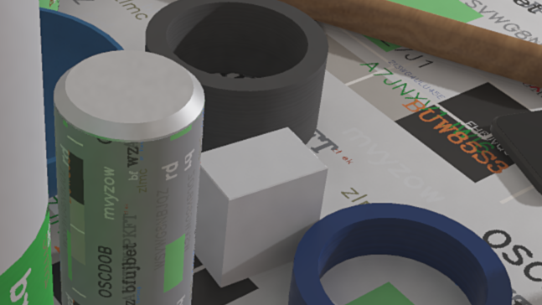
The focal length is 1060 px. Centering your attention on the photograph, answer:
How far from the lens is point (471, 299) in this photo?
494 millimetres

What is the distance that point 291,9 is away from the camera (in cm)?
59.7

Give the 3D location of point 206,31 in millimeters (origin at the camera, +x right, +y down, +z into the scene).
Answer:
(-37, -69, 605)

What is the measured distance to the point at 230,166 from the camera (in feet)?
1.550

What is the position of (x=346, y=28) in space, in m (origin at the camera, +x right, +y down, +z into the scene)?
(0.047, -0.078, 0.670)

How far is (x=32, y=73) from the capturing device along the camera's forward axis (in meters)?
0.253

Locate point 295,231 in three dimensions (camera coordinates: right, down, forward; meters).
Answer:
(0.011, 0.037, 0.493)

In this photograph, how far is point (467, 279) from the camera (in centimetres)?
49.5

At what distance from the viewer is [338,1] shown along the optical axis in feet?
2.171

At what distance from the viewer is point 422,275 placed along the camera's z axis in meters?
0.507

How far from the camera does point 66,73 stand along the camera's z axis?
0.380m

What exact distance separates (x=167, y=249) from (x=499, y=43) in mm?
314

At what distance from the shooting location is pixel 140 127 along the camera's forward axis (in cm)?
35.8
